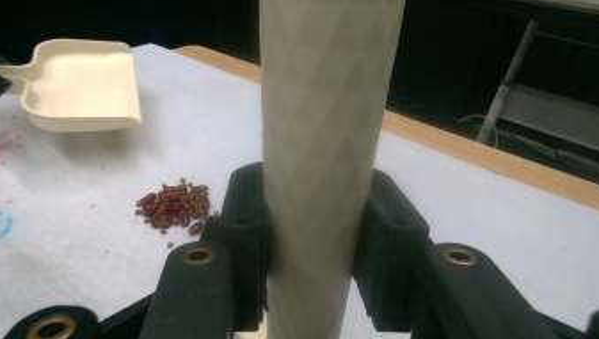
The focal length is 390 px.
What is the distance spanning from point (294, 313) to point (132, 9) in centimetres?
147.2

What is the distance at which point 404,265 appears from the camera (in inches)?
3.07

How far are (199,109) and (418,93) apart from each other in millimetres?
1620

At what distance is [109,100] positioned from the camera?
0.407 meters

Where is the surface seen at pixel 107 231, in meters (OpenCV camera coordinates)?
(-0.156, 0.050, 0.302)

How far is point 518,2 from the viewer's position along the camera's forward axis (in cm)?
99.2

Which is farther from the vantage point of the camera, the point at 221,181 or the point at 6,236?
the point at 221,181

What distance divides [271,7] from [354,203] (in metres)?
0.041

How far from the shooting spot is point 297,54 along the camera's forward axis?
0.065 metres

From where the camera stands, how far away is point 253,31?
1.518 meters

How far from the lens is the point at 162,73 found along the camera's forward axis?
22.88 inches

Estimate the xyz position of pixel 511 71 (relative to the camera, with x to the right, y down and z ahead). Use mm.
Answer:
(775, -358, 1480)

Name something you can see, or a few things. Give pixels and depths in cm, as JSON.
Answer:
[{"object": "dustpan", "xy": [80, 82], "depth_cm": 42.3}, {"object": "beans", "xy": [173, 204], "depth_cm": 33.3}]

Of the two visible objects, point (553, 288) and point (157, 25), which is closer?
point (553, 288)

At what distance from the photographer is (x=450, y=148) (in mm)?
504

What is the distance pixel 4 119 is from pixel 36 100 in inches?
3.66

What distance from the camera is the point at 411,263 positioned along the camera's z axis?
0.078 metres

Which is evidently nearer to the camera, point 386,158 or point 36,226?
point 36,226
